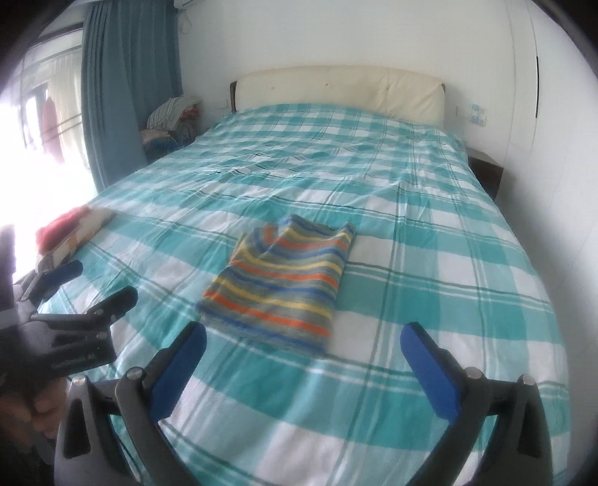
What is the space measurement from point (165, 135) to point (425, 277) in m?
2.350

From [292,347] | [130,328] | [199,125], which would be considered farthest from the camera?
[199,125]

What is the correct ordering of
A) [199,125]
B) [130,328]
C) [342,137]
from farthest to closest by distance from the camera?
[199,125], [342,137], [130,328]

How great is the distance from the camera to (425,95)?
3.532 ft

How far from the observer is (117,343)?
0.881 ft

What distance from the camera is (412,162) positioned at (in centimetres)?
82.1

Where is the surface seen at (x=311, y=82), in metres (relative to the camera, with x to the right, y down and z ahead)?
(0.072, -1.248, 1.298)

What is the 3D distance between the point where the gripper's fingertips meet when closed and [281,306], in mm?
184

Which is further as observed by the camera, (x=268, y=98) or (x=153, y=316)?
(x=268, y=98)

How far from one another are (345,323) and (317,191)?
38.8cm

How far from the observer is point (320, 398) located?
0.220 meters

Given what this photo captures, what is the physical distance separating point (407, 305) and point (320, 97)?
61.47 inches

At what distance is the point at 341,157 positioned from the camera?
35.03 inches

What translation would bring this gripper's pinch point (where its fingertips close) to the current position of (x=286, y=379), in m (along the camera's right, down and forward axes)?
(-0.019, 0.106, 0.113)

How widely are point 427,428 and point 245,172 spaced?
0.858 m

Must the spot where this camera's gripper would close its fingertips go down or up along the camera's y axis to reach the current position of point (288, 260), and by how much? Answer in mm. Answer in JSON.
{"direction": "up", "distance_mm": 32}

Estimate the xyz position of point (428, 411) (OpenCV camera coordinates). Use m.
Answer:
(0.144, 0.175, 0.188)

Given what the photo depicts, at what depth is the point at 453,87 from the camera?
105.9 cm

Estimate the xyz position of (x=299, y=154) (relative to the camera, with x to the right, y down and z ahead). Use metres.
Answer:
(-0.009, -0.460, 0.954)

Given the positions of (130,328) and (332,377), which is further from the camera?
(130,328)

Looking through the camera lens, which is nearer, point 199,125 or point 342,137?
point 342,137

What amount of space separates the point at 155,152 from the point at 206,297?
7.109ft

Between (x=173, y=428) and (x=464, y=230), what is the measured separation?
630mm

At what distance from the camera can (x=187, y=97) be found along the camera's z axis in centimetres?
170.5

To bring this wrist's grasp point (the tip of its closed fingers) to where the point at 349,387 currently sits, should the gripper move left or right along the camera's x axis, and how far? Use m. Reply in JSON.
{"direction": "right", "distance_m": 0.053}

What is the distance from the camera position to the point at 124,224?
56.3 cm

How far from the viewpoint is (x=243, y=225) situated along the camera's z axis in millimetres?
494
